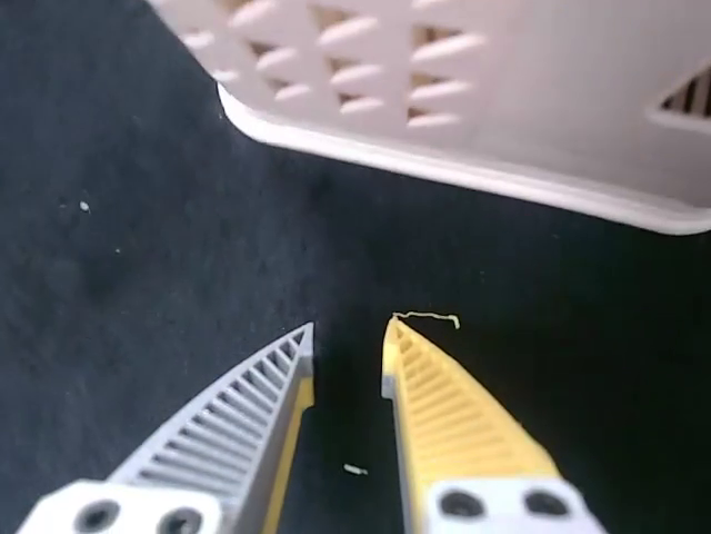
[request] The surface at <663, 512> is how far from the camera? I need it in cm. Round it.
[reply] I'd estimate 13 cm.
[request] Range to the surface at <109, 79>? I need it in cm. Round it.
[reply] Around 15 cm.
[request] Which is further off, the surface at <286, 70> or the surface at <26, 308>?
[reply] The surface at <26, 308> is further away.
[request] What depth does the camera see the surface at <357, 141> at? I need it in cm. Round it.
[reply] Estimated at 14 cm.
